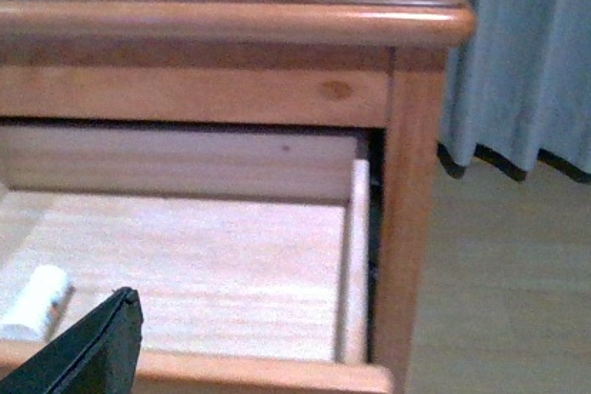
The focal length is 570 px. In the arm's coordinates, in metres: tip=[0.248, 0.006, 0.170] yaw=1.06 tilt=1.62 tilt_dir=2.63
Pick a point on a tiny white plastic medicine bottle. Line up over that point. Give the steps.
Tiny white plastic medicine bottle: at (39, 301)
Spot straight below the gripper: below the picture
Offset right in the picture ≈ -0.195 m
Offset up in the picture ≈ 0.207 m
Picture right, in the arm's axes = (cos(yaw), sin(yaw)) = (cos(1.06), sin(1.06)) = (0.489, 0.872)
Picture up, in the arm's axes = (-sin(yaw), cos(yaw)) = (-0.872, 0.489)
Move = offset right × picture right + offset up × picture up = -0.195 × (0.489, 0.872) + 0.207 × (-0.872, 0.489) = (-0.276, -0.069) m
New position = tip + move = (0.248, 0.006) + (-0.276, -0.069) = (-0.028, -0.063) m
Length of the move = √((-0.276)² + (-0.069)²) = 0.284 m
Lined up already (within 0.02 m)? 0.284 ≥ 0.02, so no
